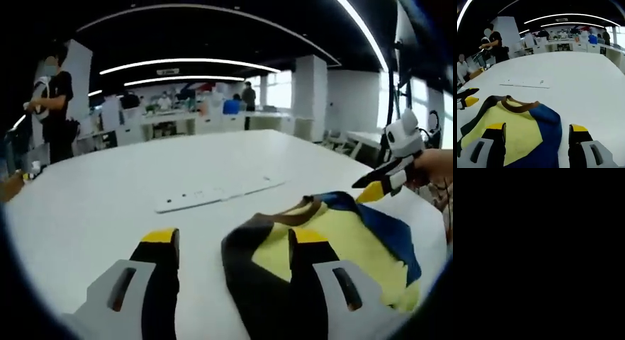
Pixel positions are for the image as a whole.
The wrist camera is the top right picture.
Query: Compare the point at (552, 104) with the point at (562, 36): which one is closer to the camera? Use a full sentence.
Result: Comparing how far the point at (552, 104) and the point at (562, 36) are from the camera, the nearer is the point at (552, 104).
Query: Work out how much farther the bench at (584, 87) lies from the camera than the garment at (521, 129) does. Answer in mm. Roughly is fine. Use a full sentence.
Result: Relative to the garment at (521, 129), the bench at (584, 87) is further back by 72 millimetres.
Query: How far do you reckon the point at (562, 36) is from the garment at (521, 129) (mm)? Roughly is fine. Use a full sentence.
Result: The estimated distance from the garment at (521, 129) to the point at (562, 36) is 5307 millimetres.
Query: How far does the flat white strip at (517, 85) lie from the point of view of this shot (mm)? Roughly is fine. Use a full sentence.
Result: The flat white strip at (517, 85) sits 320 millimetres from the camera.
Query: For the point at (554, 77) and the point at (552, 27), whose distance to the camera is larger? Use a full sentence.
Result: Seen from the camera, of the point at (554, 77) and the point at (552, 27) the further one is the point at (552, 27).
Query: From the camera, how far is the point at (584, 108) (mm)? Roughly is fine. Use a full sentence.
Result: From the lens, the point at (584, 108) is about 161 millimetres away.
